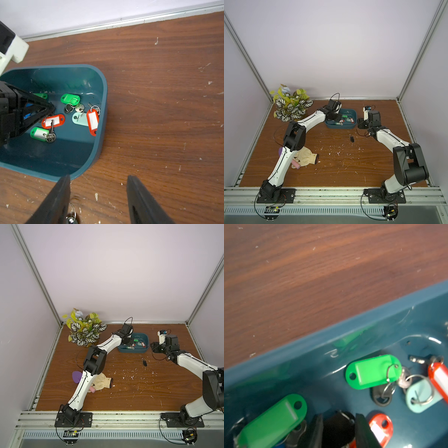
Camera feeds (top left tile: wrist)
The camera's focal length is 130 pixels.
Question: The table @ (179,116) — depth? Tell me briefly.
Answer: The depth of the table @ (179,116) is 8.9 inches.

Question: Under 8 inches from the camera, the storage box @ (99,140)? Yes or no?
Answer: yes

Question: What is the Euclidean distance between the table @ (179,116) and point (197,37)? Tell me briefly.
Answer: The vector from the table @ (179,116) to point (197,37) has a length of 6.8 inches.

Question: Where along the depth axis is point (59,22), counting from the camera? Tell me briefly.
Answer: Point (59,22) sits 13.6 inches from the camera.

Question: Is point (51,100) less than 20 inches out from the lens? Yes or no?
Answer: yes

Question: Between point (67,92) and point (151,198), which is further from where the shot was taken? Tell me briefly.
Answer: Of point (151,198) and point (67,92), the more remote from the camera is point (67,92).

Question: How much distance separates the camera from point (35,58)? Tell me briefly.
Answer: Point (35,58) lies at roughly 13.9 inches from the camera.

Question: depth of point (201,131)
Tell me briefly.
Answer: Along the camera's viewing axis, point (201,131) is 8.4 inches out.

